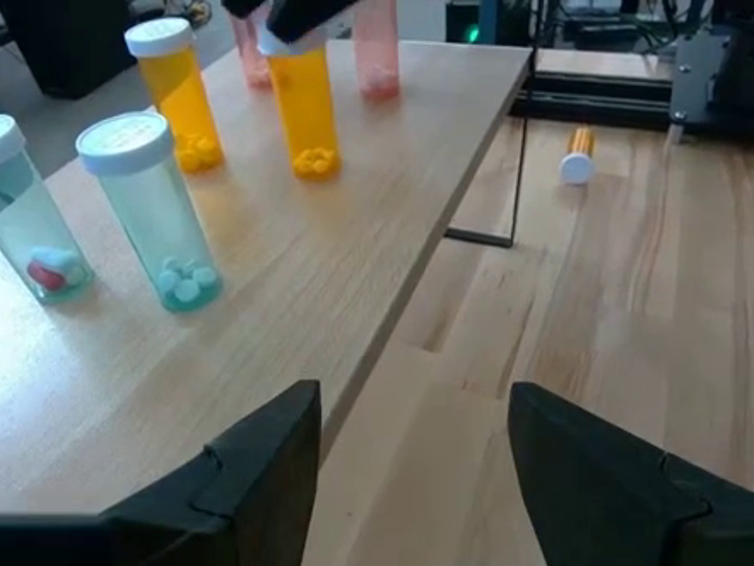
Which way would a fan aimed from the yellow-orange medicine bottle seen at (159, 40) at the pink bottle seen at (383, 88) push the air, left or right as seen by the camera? right
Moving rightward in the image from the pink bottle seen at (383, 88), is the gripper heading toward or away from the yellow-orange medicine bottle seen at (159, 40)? away from
